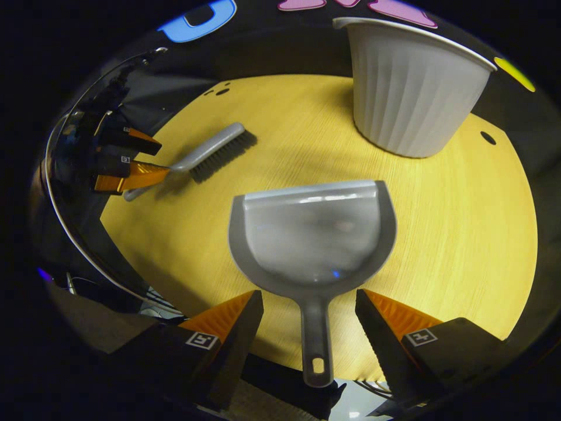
- What is the depth value of point (159, 159)? Tell me briefly.
- About 41 centimetres from the camera.
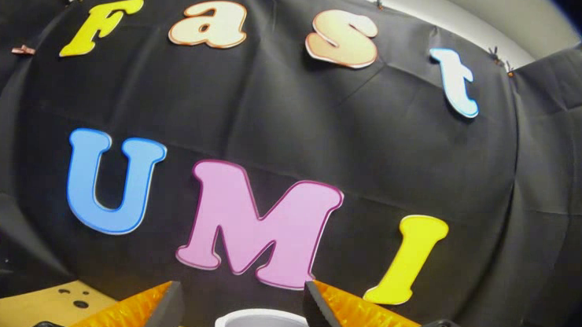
- What is the depth value of point (185, 70)? Tell me briefly.
- About 61 centimetres from the camera.
